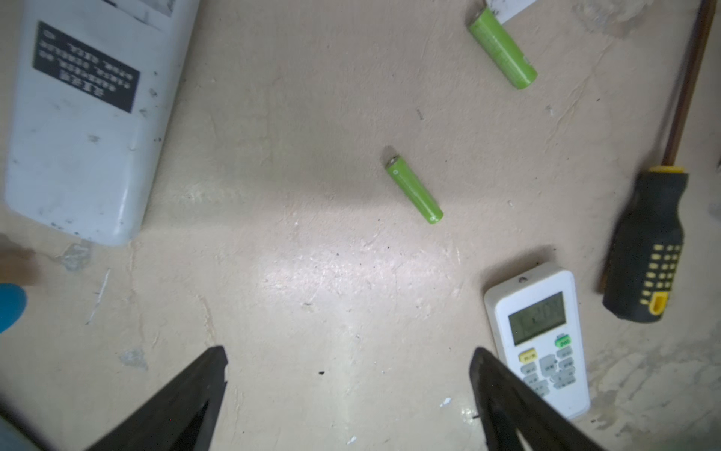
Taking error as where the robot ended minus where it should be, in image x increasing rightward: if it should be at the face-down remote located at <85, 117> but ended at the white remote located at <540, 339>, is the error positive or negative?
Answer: Positive
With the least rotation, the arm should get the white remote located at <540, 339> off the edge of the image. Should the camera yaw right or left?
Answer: Left
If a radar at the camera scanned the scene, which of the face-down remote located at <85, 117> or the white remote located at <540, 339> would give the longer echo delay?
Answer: The white remote
